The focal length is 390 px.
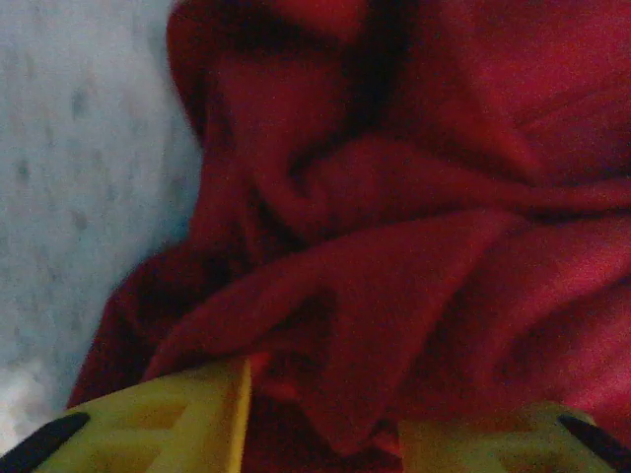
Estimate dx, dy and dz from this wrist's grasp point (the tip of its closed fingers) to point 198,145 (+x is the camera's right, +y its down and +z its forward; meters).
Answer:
(-0.032, -0.058, 0.007)

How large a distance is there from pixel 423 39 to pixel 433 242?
0.040m

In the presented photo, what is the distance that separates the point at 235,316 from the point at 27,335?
0.060 meters

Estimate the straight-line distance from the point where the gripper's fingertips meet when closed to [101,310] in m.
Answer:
0.058

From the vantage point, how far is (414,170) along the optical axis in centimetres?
7.4

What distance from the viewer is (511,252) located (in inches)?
2.35

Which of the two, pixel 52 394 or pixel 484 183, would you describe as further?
pixel 52 394

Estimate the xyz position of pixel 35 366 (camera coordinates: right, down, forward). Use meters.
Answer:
(-0.068, 0.032, 0.093)

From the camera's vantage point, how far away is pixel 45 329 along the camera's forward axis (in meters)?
0.092

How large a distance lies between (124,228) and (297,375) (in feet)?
0.191

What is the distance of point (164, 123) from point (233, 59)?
2.5cm

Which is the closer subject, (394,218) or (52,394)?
(394,218)

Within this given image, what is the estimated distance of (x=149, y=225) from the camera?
9.9 cm

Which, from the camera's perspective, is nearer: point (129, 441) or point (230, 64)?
point (129, 441)

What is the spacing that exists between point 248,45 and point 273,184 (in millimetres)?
32

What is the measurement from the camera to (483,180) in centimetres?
7.1

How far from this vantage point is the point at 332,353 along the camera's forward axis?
2.44 inches

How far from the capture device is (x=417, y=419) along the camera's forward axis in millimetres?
63

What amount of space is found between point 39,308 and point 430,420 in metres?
0.090

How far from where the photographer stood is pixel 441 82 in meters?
0.073

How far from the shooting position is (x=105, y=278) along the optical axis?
0.316ft

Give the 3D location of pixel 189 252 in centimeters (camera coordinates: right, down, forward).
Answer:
(-2.9, 0.4, 8.9)

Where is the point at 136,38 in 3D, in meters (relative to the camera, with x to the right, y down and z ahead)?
(-0.041, -0.045, 0.087)

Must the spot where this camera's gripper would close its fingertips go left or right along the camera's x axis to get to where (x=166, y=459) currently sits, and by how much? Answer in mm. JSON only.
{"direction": "left", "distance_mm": 22}
